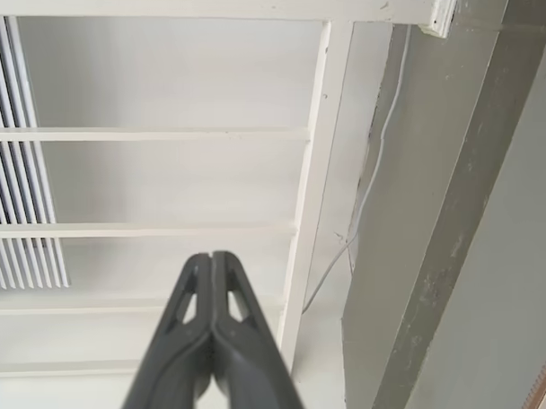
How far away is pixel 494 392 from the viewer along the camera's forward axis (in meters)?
0.72

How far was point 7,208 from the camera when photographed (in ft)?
2.61

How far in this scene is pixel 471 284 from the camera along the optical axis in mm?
780

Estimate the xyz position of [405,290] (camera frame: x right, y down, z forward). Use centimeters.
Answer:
(23.6, 15.7, 84.0)

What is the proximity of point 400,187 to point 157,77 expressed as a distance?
0.54 m

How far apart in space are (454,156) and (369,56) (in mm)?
370

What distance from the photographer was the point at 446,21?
724mm

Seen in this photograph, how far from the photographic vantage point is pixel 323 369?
1123 millimetres

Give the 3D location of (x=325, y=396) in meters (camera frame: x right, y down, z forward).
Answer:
(0.130, 0.482, 1.107)

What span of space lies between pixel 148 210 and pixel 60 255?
24.7 centimetres

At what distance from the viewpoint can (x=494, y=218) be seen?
73.0 centimetres

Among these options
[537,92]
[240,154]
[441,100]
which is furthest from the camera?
[240,154]

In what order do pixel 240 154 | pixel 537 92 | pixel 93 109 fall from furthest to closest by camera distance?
pixel 240 154 > pixel 93 109 > pixel 537 92

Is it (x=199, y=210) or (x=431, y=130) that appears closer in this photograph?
(x=431, y=130)

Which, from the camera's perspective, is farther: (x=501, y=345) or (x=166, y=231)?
(x=166, y=231)

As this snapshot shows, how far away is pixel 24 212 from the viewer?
31.66 inches

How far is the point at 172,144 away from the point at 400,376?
693 millimetres

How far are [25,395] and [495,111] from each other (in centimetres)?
111.8

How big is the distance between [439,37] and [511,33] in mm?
142

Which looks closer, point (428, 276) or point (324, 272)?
point (428, 276)

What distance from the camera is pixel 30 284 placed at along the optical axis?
918 millimetres

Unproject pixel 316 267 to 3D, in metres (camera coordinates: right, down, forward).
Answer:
(0.108, 0.164, 1.152)

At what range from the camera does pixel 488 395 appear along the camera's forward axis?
729mm
